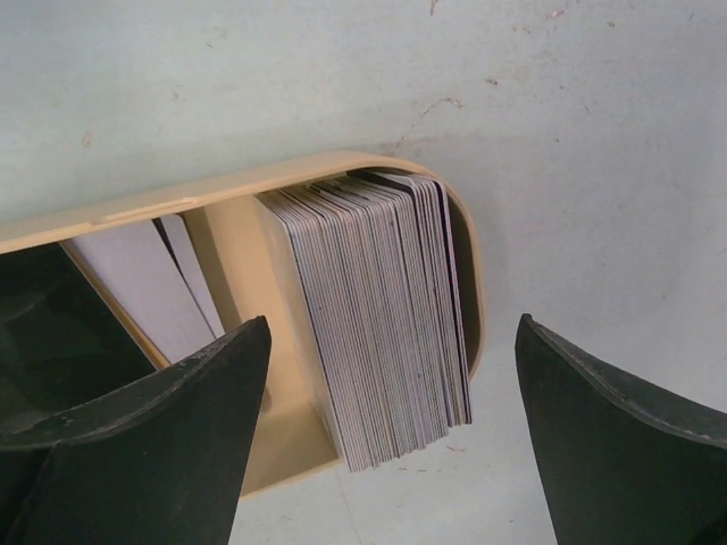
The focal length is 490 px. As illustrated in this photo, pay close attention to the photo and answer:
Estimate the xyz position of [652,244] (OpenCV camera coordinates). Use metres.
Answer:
(0.153, -0.015, 0.248)

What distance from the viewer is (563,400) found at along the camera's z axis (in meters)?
0.104

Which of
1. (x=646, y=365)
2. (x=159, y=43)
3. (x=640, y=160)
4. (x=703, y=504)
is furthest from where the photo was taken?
(x=646, y=365)

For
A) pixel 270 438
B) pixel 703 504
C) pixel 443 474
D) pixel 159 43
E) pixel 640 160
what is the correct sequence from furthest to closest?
pixel 443 474 > pixel 640 160 > pixel 270 438 > pixel 159 43 > pixel 703 504

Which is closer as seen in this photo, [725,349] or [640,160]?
[640,160]

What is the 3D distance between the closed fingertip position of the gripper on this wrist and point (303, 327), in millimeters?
29

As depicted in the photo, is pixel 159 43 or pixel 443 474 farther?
pixel 443 474

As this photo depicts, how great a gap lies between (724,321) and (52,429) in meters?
0.343

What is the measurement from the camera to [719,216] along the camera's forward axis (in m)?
0.257

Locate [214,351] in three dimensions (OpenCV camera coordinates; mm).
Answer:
(-33, 18, 112)

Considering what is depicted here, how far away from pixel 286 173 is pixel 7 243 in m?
0.077

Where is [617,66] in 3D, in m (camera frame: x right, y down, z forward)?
(0.113, -0.092, 0.209)

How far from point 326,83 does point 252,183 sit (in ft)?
0.165

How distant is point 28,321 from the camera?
0.153 m

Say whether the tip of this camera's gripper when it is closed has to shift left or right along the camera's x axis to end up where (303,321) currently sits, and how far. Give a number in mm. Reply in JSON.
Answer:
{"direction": "left", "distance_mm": 27}

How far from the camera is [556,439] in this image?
0.358 ft

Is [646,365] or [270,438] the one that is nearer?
[270,438]

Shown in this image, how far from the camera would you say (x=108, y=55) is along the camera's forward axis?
15.3 centimetres

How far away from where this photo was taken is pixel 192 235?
172mm

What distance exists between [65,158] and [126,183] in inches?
0.71

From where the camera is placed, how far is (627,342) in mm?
264

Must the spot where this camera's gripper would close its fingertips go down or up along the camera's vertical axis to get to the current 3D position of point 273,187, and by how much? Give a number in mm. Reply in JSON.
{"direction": "up", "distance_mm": 43}

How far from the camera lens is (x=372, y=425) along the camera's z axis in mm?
155

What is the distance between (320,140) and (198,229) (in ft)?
0.176

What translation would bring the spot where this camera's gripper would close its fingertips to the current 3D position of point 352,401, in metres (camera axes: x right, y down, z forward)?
(-0.012, 0.023, 0.002)

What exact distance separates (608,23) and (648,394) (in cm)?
18.2

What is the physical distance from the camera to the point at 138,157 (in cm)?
16.4
